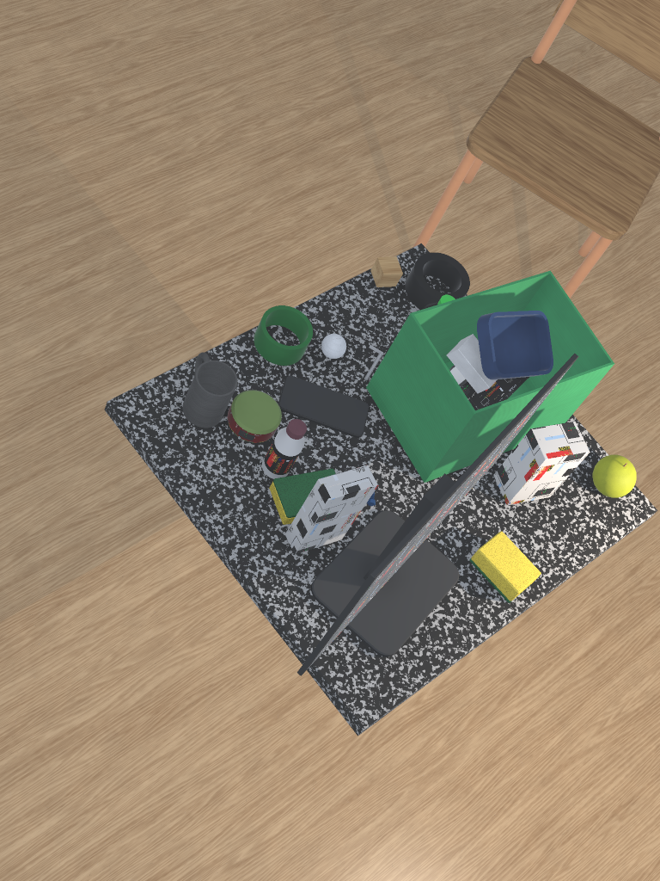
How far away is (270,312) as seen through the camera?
2.428 metres

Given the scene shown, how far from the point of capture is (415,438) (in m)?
2.386

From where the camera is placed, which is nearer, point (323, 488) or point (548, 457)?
point (323, 488)

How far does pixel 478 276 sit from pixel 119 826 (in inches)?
69.55

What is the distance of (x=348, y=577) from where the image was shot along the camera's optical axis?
2250 millimetres

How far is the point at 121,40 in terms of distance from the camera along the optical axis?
385.2cm

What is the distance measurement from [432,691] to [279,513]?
0.990m

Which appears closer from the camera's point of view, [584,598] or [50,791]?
[50,791]

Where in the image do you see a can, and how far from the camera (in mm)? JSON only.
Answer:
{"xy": [254, 416], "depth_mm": 2324}

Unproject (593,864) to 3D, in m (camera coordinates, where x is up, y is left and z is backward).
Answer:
(-0.893, -0.555, -3.021)

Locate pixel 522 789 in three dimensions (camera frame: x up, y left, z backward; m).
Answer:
(-0.745, -0.410, -3.060)

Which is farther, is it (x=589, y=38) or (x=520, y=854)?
(x=589, y=38)

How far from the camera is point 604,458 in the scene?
248.2cm

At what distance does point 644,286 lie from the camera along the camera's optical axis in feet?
13.050

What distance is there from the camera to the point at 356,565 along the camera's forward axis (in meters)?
2.266

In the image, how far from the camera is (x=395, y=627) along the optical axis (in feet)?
7.315

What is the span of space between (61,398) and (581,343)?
4.260 ft

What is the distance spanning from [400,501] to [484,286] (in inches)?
60.60
